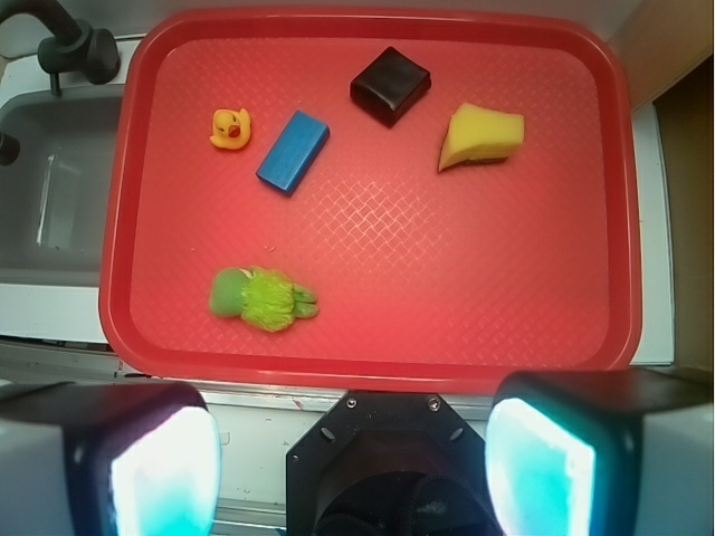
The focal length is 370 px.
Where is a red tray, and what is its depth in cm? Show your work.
Pixel: (446, 279)
Endpoints: (112, 188), (637, 210)
Size in the image = √((637 - 112)² + (210 - 188)²) = 525 px
Physical size ≈ 46.3 cm
Distance from the camera = focal length · physical size / size in the image = 370 · 46.3 / 525 = 32.6 cm
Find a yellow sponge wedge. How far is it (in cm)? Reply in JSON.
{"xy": [484, 134], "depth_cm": 30.4}
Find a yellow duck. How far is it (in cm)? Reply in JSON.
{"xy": [230, 127], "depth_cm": 32.5}
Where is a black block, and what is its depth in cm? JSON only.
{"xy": [390, 85], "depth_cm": 31.6}
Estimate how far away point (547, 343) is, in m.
0.313
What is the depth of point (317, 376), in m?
0.296
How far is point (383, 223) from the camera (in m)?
0.324
